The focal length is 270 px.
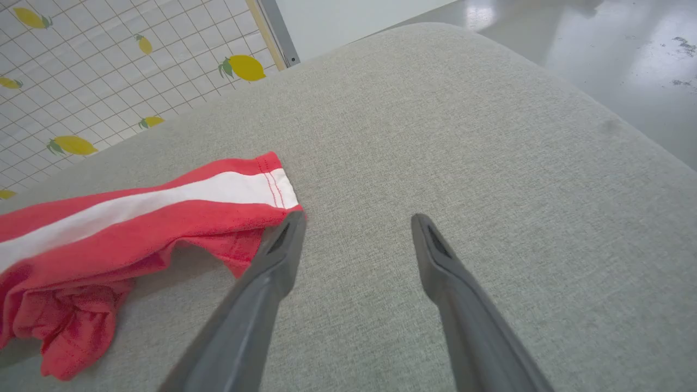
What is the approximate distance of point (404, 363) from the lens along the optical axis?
12.8 centimetres

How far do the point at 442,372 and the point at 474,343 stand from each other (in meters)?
0.082

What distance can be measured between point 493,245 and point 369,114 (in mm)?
156

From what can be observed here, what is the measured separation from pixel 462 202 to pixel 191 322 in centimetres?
18.6

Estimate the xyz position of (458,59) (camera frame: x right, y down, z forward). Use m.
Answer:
(0.114, -0.140, 0.278)

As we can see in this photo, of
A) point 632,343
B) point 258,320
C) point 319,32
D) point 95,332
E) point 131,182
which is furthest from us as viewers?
point 319,32

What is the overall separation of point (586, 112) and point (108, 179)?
45.9cm

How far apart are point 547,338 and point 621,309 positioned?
0.123 ft

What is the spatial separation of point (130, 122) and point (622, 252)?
1065mm

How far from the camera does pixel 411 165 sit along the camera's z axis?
201mm

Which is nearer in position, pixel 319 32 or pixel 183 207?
pixel 183 207

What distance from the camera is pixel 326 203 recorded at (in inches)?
7.78

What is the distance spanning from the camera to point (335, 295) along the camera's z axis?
0.155 metres

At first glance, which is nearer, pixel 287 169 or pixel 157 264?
pixel 157 264

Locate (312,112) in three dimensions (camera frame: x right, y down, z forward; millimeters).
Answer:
(-37, -83, 273)

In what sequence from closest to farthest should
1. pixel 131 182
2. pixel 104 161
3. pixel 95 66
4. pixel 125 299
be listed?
1. pixel 125 299
2. pixel 131 182
3. pixel 104 161
4. pixel 95 66

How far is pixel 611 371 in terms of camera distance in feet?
0.355

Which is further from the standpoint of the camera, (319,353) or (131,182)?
(131,182)

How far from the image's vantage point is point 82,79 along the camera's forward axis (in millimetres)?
678

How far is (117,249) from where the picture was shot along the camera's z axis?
15.5cm

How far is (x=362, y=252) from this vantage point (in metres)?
0.167

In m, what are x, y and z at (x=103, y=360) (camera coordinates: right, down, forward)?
(-0.158, 0.107, 0.164)

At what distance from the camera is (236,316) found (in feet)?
0.214
